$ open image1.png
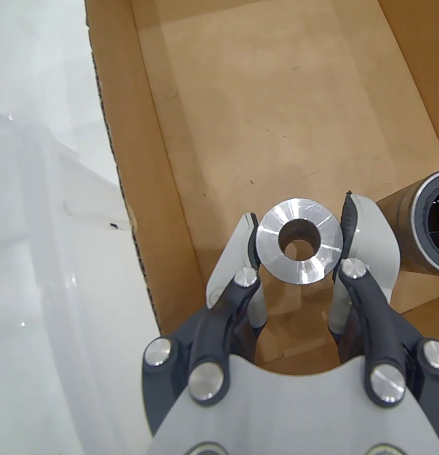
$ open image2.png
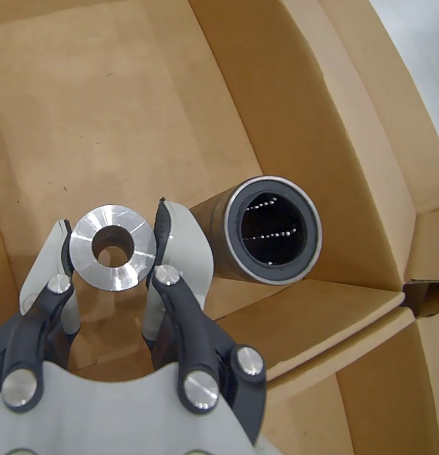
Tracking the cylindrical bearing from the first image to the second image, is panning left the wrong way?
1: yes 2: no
2
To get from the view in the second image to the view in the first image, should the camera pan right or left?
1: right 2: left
2
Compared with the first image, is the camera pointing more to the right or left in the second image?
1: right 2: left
1
